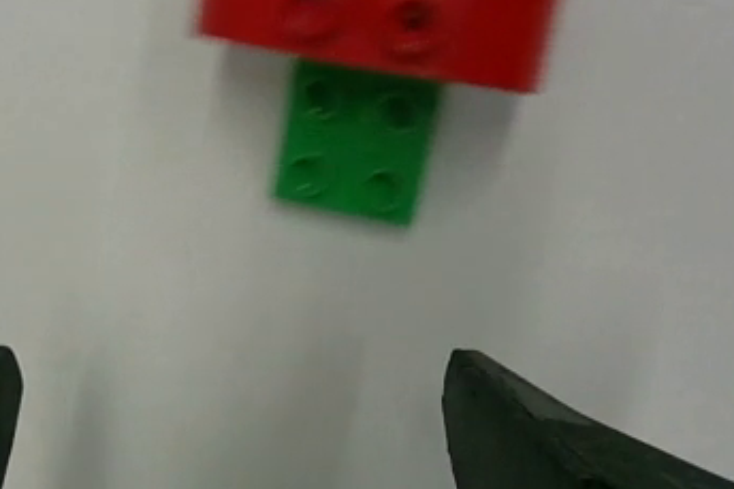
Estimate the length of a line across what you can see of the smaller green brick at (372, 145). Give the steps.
Physical size ≈ 3.0 cm
Endpoints: (285, 128), (427, 156)
Size in pixels = √((427 − 285)² + (156 − 128)²) = 145 px
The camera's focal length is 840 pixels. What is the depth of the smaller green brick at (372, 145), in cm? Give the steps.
Distance from the camera = focal length × physical size ÷ size in pixels = 840 × 3.0 ÷ 145 = 17.4 cm
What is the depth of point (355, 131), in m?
0.173
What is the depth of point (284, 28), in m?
0.131
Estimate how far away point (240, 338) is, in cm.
20.1
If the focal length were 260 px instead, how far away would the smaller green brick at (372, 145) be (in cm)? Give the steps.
Distance from the camera = focal length × physical size ÷ size in pixels = 260 × 3.0 ÷ 145 = 5.4 cm
